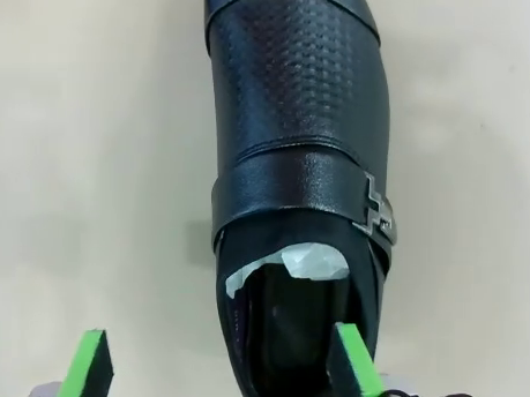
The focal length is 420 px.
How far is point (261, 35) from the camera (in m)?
0.16
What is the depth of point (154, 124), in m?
0.24
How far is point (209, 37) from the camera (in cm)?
18.4
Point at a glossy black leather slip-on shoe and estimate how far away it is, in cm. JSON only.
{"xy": [292, 37], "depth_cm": 15.8}
